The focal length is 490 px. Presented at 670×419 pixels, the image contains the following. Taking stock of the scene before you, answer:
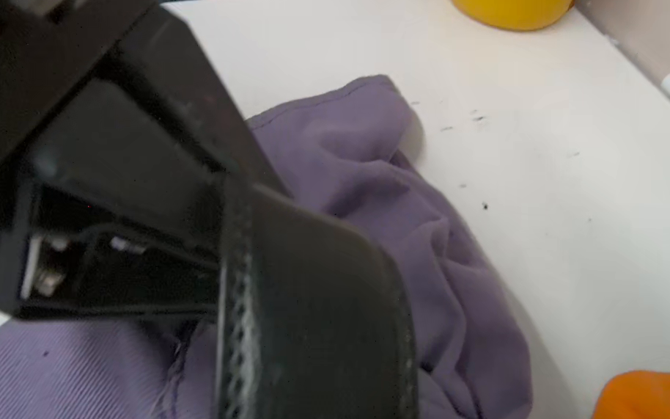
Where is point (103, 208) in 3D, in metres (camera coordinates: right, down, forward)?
(-0.045, -0.001, 0.099)

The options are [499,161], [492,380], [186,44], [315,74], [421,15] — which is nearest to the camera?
[186,44]

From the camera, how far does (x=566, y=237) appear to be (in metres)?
0.385

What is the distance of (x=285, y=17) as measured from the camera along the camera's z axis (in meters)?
0.526

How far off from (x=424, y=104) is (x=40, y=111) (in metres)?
0.408

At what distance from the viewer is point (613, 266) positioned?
0.372 m

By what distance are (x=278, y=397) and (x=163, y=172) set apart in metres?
0.046

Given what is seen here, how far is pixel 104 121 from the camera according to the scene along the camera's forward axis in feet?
0.302

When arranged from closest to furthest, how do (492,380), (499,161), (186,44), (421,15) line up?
(186,44) → (492,380) → (499,161) → (421,15)

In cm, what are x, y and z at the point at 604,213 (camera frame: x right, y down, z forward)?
(22.4, 0.2, 40.2)

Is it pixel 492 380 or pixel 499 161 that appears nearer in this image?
pixel 492 380

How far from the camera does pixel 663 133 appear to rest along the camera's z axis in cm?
46.3

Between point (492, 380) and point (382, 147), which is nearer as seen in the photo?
point (492, 380)

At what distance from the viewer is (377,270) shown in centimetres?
9.9

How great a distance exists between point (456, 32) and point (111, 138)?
19.93 inches

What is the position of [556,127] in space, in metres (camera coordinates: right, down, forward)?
(0.212, -0.074, 0.457)

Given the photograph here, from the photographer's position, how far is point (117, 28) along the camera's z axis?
0.336ft

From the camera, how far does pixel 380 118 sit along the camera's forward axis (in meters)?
0.391

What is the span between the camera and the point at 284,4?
538 millimetres

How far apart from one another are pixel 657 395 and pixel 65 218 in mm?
343

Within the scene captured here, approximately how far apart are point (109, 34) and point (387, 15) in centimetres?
48.4

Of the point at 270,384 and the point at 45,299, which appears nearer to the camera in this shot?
the point at 270,384
